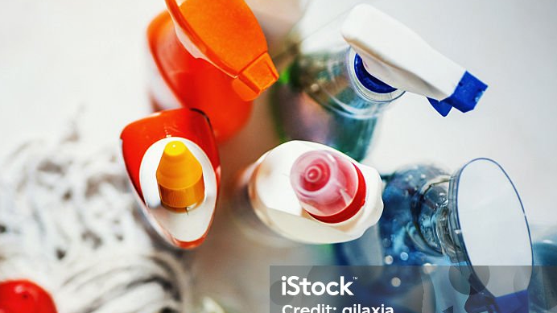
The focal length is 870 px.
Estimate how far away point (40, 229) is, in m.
0.699
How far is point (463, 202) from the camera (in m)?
0.564
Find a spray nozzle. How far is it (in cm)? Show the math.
Location: (406, 62)
Opposite edges: (342, 26), (476, 103)
Apparent size = √((476 − 342)² + (103 − 26)²) = 155 px
True size ≈ 9.4 cm
Depth = focal length × true size ÷ apparent size = 870 × 9.4 ÷ 155 = 52.8 cm
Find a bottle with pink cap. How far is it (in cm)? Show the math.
Location: (307, 195)
Opposite edges: (237, 193), (381, 198)
Apparent size = √((381 − 237)² + (198 − 193)²) = 144 px
True size ≈ 9.7 cm
Depth = focal length × true size ÷ apparent size = 870 × 9.7 ÷ 144 = 58.6 cm
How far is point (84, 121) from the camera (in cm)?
73.5
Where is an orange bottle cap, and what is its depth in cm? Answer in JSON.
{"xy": [219, 28], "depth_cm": 56.3}
